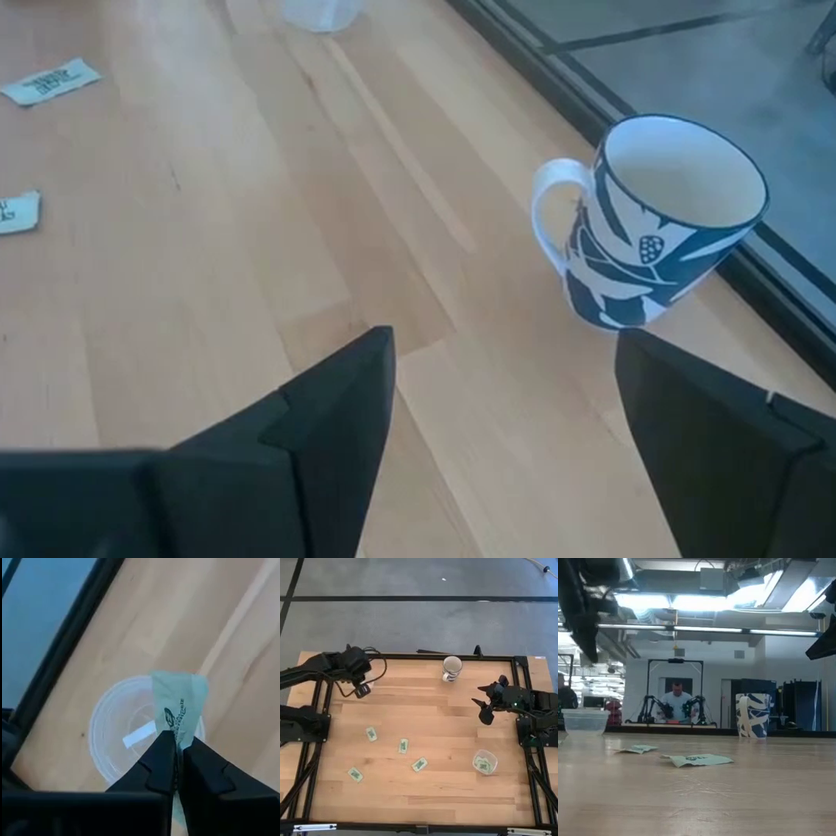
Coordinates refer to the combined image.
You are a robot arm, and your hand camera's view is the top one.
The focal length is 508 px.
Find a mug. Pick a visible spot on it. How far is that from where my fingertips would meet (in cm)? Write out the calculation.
Where the fingertips would meet: at (505, 364), depth ~ 10.9 cm
Mug: at (661, 223), depth ~ 23.3 cm
Forward = object depth - fingertip depth = 23.3 - 10.9 = 12.4 cm
Right of the fingertips ~ 8.4 cm
Down from the fingertips ~ -4.3 cm
Total distance = sqrt(forward**2 + right**2 + down**2) = sqrt(12.4**2 + 8.4**2 + (-4.3)**2) = 15.6 cm
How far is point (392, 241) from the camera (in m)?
0.342
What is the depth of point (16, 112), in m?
0.368
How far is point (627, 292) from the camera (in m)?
0.279
